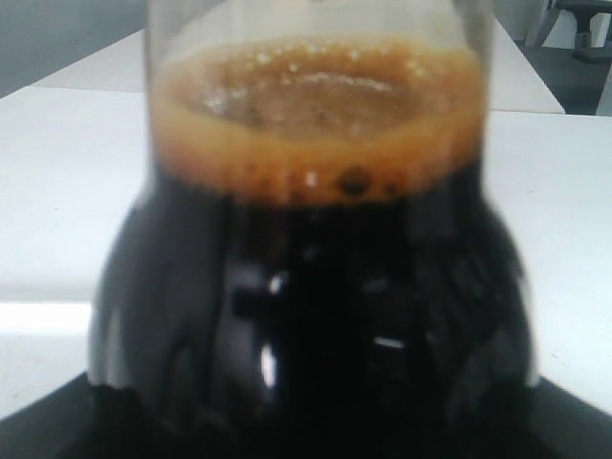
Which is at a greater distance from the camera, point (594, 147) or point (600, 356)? point (594, 147)
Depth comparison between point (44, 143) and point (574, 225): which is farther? point (44, 143)
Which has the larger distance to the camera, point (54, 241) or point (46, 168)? point (46, 168)
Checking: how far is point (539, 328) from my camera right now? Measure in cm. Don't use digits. twenty-five centimetres
